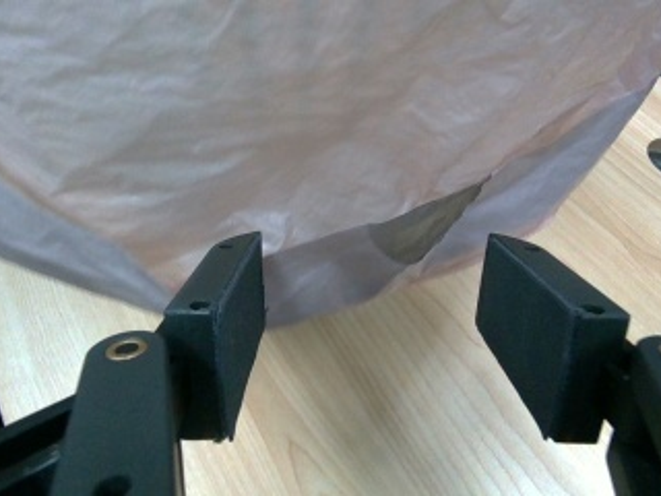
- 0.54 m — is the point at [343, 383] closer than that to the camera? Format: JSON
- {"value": true}
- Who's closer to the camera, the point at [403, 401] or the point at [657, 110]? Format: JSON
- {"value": "point at [403, 401]"}
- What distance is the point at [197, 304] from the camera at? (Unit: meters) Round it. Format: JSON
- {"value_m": 0.07}
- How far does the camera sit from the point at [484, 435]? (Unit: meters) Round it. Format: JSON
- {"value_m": 0.26}
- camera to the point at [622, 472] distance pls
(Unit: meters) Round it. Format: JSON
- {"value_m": 0.06}
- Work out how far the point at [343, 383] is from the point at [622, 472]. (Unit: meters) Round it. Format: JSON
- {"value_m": 0.21}
